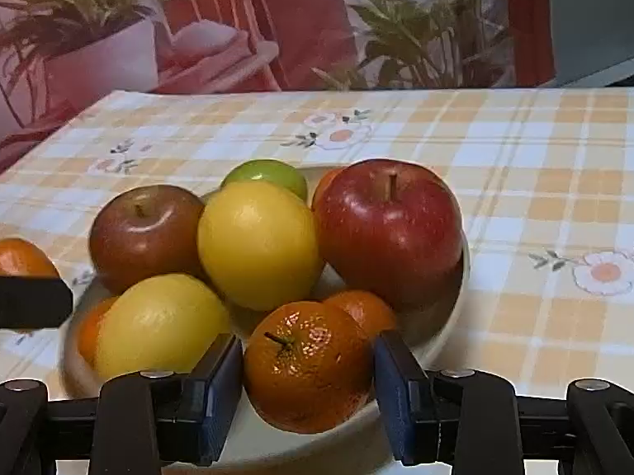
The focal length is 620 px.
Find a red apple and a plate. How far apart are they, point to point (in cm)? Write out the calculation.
Red apple: pixel (388, 222), depth: about 24.0 cm
Plate: pixel (434, 330), depth: about 23.6 cm
Gap across the image: about 4.6 cm
Depth gap = 24.0 - 23.6 = 0.4 cm
Total distance = sqrt(gap across the image^2 + depth gap^2) = sqrt(4.6^2 + 0.4^2) = 4.6 cm
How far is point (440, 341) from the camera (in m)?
0.218
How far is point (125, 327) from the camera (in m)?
0.232
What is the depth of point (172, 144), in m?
0.508
